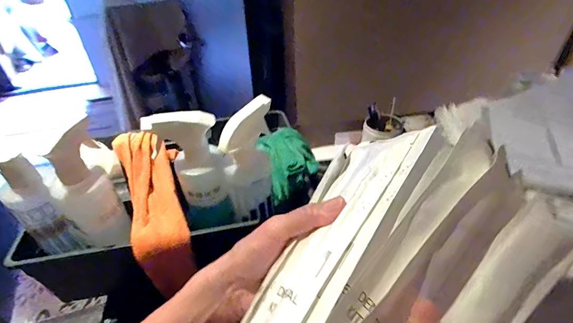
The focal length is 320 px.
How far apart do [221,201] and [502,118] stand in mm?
631

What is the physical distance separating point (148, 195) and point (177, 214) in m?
0.05

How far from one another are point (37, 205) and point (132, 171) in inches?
4.40

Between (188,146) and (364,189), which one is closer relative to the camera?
(364,189)

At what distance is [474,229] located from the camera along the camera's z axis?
251 mm

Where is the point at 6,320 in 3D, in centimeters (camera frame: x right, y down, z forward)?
(-39.4, 22.3, 45.7)

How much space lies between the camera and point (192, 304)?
31.1 cm

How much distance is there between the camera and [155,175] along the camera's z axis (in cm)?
43.3

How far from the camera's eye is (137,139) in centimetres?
45.2

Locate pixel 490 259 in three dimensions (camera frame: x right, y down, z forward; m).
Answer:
(0.160, 0.077, 0.254)

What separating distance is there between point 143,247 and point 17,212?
0.15m

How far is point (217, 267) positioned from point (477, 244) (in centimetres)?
22.3

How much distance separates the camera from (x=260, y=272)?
29.8 centimetres

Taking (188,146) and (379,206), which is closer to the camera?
(379,206)

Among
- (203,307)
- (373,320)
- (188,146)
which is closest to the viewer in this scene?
(373,320)

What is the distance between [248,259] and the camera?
297mm

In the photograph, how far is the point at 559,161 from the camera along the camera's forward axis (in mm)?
578

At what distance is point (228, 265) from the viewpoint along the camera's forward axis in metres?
0.30

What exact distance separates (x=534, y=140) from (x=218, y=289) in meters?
0.66

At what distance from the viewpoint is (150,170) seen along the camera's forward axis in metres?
0.43

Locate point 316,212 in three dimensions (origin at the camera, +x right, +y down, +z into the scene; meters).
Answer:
(0.026, 0.044, 0.278)

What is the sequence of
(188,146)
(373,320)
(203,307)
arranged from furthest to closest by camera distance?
(188,146) → (203,307) → (373,320)
